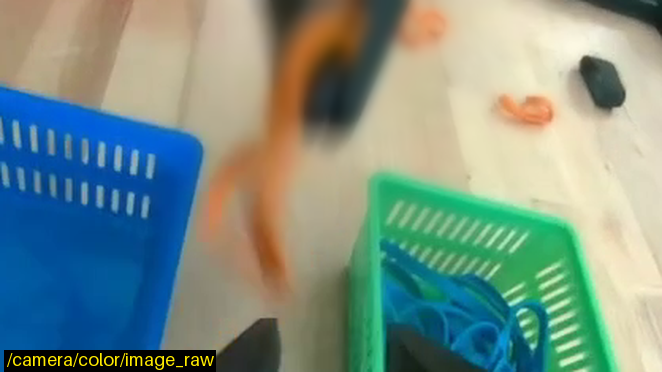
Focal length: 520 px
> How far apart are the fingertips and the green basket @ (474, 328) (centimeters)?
14.1
